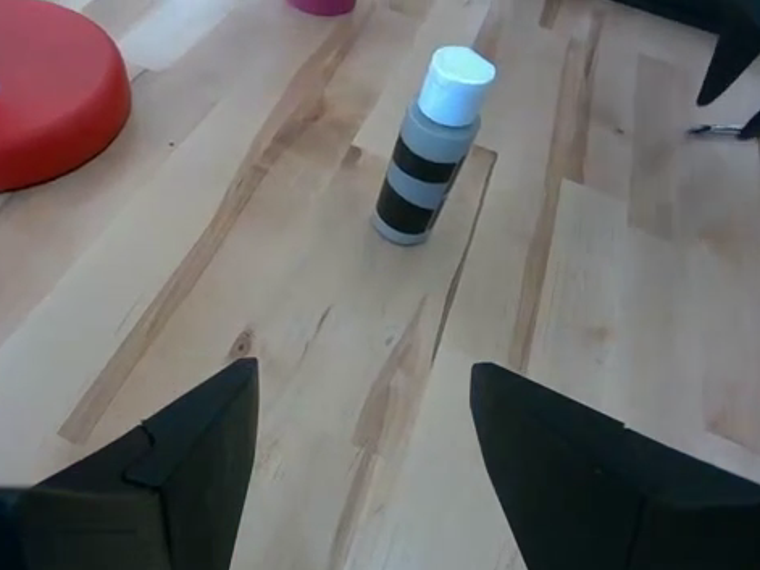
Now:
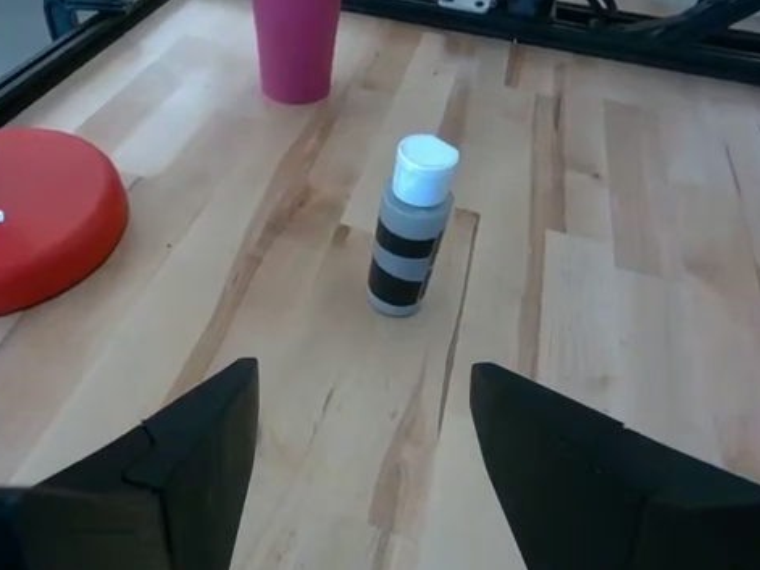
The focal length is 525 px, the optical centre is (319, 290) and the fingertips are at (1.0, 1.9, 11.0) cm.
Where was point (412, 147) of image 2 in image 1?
[449, 55]
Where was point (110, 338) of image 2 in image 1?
[102, 230]
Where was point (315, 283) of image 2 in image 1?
[320, 203]
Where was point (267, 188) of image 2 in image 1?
[280, 98]
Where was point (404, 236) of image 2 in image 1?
[424, 157]
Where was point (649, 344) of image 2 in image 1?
[650, 304]
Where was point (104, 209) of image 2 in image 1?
[105, 96]
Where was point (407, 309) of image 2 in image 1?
[414, 237]
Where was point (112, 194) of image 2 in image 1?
[115, 82]
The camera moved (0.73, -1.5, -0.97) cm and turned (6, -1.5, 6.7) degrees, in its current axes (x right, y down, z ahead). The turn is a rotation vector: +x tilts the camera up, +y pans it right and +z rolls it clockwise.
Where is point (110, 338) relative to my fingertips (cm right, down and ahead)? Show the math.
Match in image 1: (102, 230)
Lens distortion: small
Corrected for the turn = (102, 230) rotated by (-6, 1.5, -6.7) degrees = (116, 310)
Parallax in y = 310 − 338 = -28 px
Pixels from centre = 310 − 290 = 20 px
Depth = (focal length × move down − pixels from centre × move ahead) / parallax = (525 × (-1.5) − 20 × (-0.97)) / (-28) = (-787.5 − (-19.4)) / (-28) = -768.1 / (-28) = 27.4 cm
Right of the camera = (x − centre x) × depth / focal length = (110 − 319) × 27.4 / 525 = -10.9 cm
Down from the camera = (y − centre y) × depth / focal length = (338 − 290) × 27.4 / 525 = 2.5 cm
From the fingertips = (right, down, depth) − fingertips = (-10.9, 2.5, 27.4) − (1.0, 1.9, 11.0) = (-11.9, 0.6, 16.4) cm
Between the fingers? no
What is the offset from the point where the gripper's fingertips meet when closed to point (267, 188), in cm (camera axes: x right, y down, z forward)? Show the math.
Match in image 1: (280, 98)
Lens distortion: small
Corrected for the turn = (280, 98) rotated by (-6, 1.5, -6.7) degrees = (277, 163)
Parallax in y = 163 − 188 = -25 px
Pixels from centre = 163 − 290 = -127 px
Depth = (focal length × move down − pixels from centre × move ahead) / parallax = (525 × (-1.5) − (-127) × (-0.97)) / (-25) = (-787.5 − 123.19) / (-25) = -910.69 / (-25) = 36.4 cm
Right of the camera = (x − centre x) × depth / focal length = (267 − 319) × 36.4 / 525 = -3.6 cm
Down from the camera = (y − centre y) × depth / focal length = (188 − 290) × 36.4 / 525 = -7.1 cm
From the fingertips = (right, down, depth) − fingertips = (-3.6, -7.1, 36.4) − (1.0, 1.9, 11.0) = (-4.6, -9.0, 25.4) cm
Between the fingers? no
